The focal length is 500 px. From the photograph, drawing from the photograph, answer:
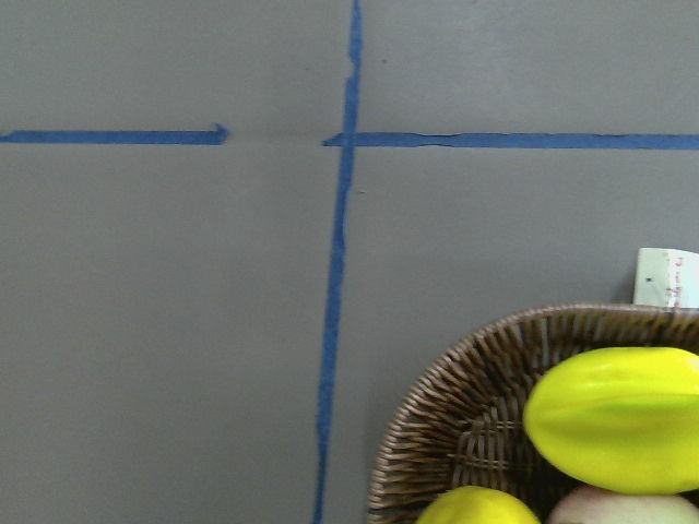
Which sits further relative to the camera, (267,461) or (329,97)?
(329,97)

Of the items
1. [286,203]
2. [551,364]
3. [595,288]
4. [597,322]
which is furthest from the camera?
[286,203]

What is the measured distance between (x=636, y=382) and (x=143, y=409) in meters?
0.297

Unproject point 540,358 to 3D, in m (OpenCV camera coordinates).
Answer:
(0.109, 0.057, 0.291)

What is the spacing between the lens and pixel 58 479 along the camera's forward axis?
33.8 cm

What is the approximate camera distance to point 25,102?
38.6 cm

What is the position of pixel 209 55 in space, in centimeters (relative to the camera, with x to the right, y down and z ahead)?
(-10.5, -15.2, 37.3)

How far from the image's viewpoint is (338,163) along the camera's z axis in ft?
1.141

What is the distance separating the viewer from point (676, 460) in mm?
234

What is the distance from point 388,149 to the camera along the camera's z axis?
0.345m

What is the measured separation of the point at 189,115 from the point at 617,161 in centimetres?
29.5

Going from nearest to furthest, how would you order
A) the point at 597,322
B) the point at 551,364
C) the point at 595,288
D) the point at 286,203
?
the point at 597,322 → the point at 551,364 → the point at 595,288 → the point at 286,203

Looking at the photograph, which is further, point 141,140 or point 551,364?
point 141,140

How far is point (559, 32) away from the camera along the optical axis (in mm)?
343

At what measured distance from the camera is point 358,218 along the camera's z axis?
0.340m

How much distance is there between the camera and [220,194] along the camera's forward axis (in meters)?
0.355

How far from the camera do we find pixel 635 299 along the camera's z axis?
1.002 ft

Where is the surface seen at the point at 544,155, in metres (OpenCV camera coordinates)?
(0.127, -0.069, 0.331)

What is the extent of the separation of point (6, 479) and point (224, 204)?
0.786 ft

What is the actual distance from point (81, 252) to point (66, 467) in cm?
14.7

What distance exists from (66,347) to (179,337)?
83mm

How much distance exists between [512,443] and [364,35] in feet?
0.945

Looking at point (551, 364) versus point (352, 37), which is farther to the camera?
point (352, 37)
